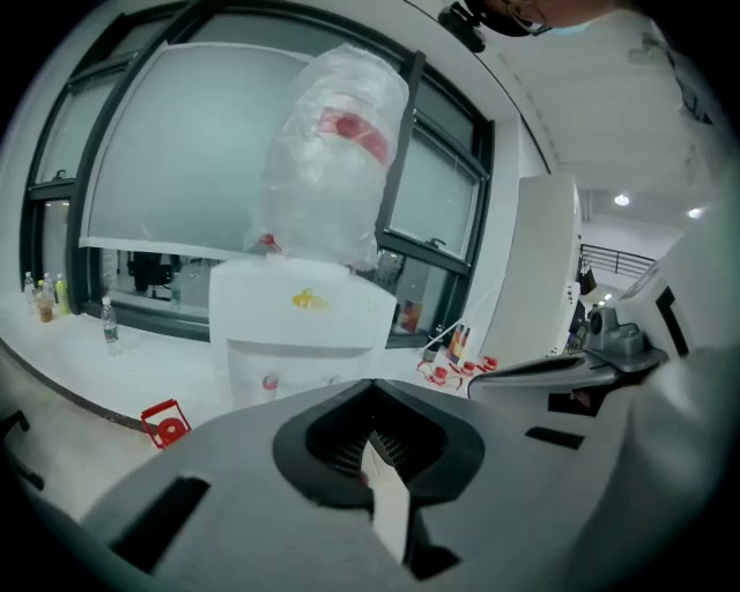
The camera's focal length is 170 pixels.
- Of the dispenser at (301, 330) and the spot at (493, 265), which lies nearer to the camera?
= dispenser at (301, 330)
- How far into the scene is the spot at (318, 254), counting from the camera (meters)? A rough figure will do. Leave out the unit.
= 0.30
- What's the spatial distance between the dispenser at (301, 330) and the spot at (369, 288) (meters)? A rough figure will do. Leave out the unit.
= 0.12
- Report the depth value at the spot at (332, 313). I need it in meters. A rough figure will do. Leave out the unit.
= 0.25
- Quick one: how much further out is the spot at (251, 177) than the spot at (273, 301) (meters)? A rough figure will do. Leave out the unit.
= 0.38
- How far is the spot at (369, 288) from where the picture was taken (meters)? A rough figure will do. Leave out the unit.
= 0.28
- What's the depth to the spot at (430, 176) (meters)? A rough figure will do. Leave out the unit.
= 0.98
